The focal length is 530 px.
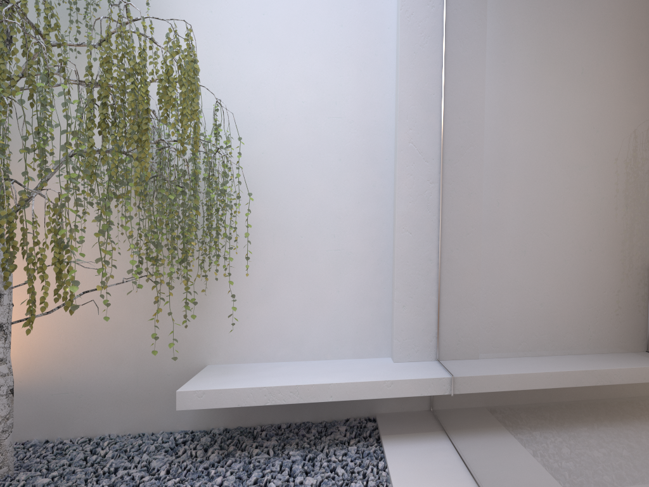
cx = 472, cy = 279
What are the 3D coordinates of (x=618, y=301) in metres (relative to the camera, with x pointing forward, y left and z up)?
(1.27, -0.34, -0.05)

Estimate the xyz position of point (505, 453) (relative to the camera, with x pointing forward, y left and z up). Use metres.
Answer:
(2.11, -0.14, -0.69)

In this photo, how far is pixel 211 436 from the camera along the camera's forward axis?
3.31m

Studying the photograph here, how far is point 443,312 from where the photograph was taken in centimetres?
340

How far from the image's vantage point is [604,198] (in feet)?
4.40

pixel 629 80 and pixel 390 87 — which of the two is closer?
pixel 629 80

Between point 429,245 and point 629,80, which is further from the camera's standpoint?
point 429,245

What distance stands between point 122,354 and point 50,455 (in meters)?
0.64

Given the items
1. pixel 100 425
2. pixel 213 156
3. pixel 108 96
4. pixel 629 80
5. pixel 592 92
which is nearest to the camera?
pixel 629 80

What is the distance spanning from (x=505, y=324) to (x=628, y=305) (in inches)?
37.0

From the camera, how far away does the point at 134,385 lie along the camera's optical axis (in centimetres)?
331

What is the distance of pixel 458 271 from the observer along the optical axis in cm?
298

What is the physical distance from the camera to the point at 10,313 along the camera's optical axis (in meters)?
2.70

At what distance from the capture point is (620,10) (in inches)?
50.5

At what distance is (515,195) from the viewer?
2.03 m

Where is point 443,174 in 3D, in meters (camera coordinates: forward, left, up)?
(3.44, 0.21, 0.68)

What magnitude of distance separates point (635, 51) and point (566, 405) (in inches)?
37.4

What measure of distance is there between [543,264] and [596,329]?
0.42m

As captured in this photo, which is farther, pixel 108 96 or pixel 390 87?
pixel 390 87

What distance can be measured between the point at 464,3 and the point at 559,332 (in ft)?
7.10

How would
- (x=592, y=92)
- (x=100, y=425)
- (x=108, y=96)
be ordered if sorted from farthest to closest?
(x=100, y=425) → (x=108, y=96) → (x=592, y=92)

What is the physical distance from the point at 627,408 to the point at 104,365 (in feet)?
10.9

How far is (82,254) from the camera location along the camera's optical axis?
297 cm
